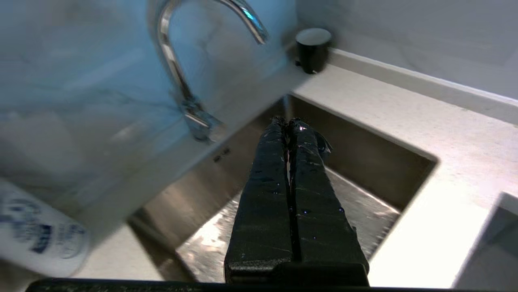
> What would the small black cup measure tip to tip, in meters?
0.118 meters
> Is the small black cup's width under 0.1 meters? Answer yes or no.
yes
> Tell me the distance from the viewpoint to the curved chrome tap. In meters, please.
0.550 meters
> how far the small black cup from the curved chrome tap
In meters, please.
0.352 meters
